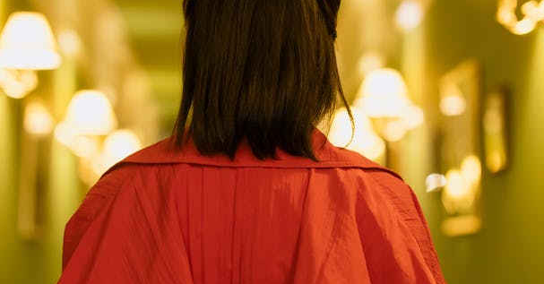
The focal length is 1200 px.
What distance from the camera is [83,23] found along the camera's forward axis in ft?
31.0

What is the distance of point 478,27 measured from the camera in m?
5.21

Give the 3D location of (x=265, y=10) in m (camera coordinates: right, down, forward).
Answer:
(-0.01, -0.14, 1.30)

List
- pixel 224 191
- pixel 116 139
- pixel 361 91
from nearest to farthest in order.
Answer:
pixel 224 191, pixel 361 91, pixel 116 139

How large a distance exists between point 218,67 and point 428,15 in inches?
216

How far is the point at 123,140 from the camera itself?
11.1 metres

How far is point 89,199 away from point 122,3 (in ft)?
32.7

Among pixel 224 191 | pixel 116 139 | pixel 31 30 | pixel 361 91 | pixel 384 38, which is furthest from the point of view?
pixel 116 139

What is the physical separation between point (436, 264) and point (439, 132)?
16.1 ft

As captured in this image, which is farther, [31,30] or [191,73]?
[31,30]

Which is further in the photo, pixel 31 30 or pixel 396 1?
pixel 396 1

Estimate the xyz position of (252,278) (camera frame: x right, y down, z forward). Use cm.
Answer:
(-2, 14, 123)

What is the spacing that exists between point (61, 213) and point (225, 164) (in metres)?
7.50

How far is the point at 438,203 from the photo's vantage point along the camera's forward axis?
641 centimetres

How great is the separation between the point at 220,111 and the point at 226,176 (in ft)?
0.23

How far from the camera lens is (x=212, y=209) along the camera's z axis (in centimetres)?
125

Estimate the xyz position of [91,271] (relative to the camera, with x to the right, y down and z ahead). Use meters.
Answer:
(-0.19, 0.13, 1.23)

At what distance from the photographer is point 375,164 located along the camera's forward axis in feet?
4.26

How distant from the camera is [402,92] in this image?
22.0ft

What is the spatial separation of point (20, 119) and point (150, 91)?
35.6 ft

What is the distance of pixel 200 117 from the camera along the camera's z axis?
4.24ft

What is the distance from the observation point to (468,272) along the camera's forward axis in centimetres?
556

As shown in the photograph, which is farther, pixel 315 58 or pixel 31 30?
pixel 31 30
